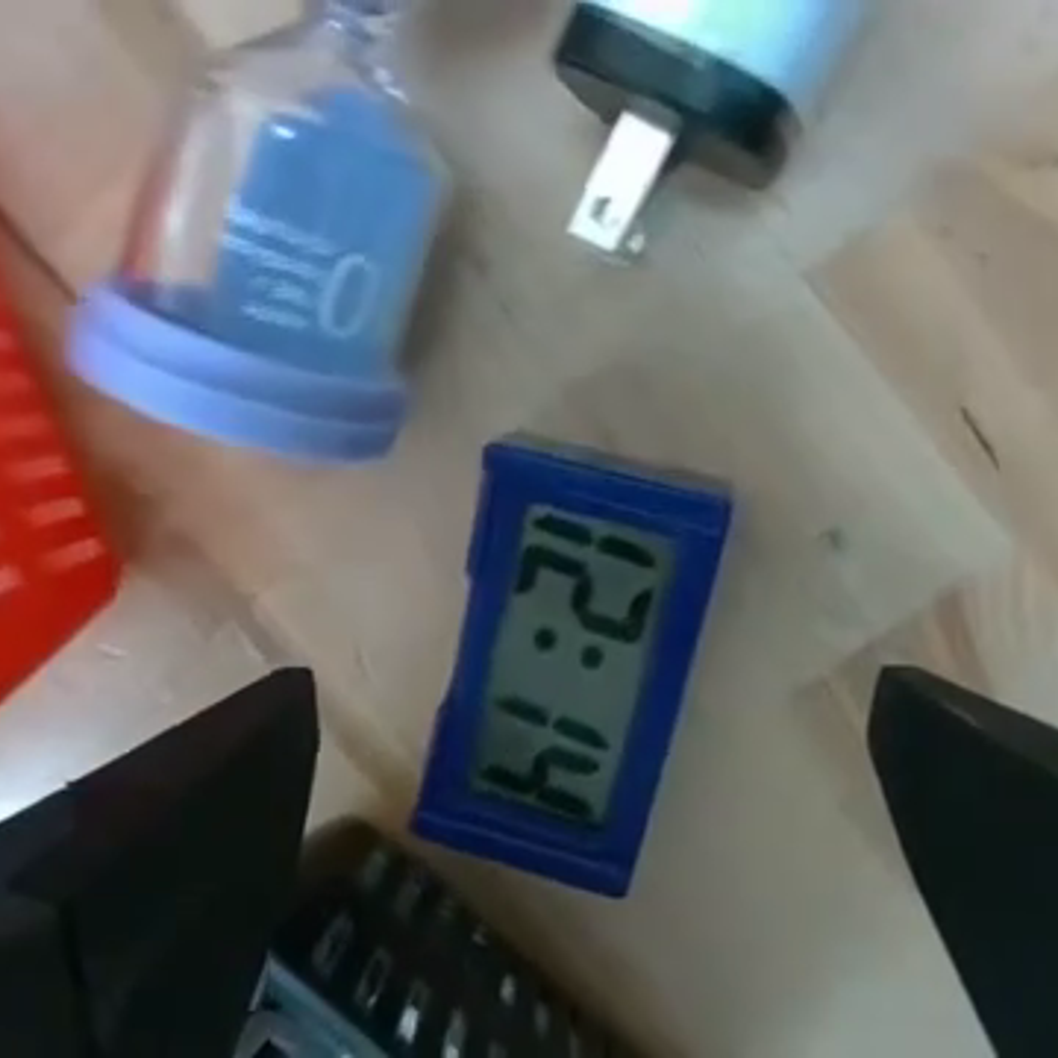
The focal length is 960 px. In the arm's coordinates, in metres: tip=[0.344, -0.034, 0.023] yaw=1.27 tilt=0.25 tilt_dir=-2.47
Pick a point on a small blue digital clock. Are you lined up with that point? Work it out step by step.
Small blue digital clock: pixel (568, 697)
Going straight down, the gripper lands at: (621, 646)
Gap right in the picture ~ -0.008 m
Gap up in the picture ~ -0.008 m
Picture right, in the arm's axes = (cos(yaw), sin(yaw)) = (cos(1.27), sin(1.27)) = (0.296, 0.955)
Picture up, in the arm's axes = (-sin(yaw), cos(yaw)) = (-0.955, 0.296)
Move = gap right * picture right + gap up * picture up = -0.008 * (0.296, 0.955) + (-0.008) * (-0.955, 0.296) = (0.005, -0.010) m
New position = tip + move = (0.344, -0.034) + (0.005, -0.010) = (0.349, -0.044) m
Distance to move = sqrt(0.005**2 + (-0.010)**2) = 0.011 m
Lined up (within 0.02 m)? 0.011 < 0.02, so yes
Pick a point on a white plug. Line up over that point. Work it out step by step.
White plug: pixel (697, 72)
Going straight down, the gripper lands at: (621, 646)
Gap right in the picture ~ 0.008 m
Gap up in the picture ~ 0.069 m
Picture right, in the arm's axes = (cos(yaw), sin(yaw)) = (cos(1.27), sin(1.27)) = (0.296, 0.955)
Picture up, in the arm's axes = (-sin(yaw), cos(yaw)) = (-0.955, 0.296)
Move = gap right * picture right + gap up * picture up = 0.008 * (0.296, 0.955) + 0.069 * (-0.955, 0.296) = (-0.064, 0.028) m
New position = tip + move = (0.344, -0.034) + (-0.064, 0.028) = (0.280, -0.006) m
Distance to move = sqrt((-0.064)**2 + 0.028**2) = 0.070 m
Lined up already (within 0.02 m)? 0.070 >= 0.02, so no
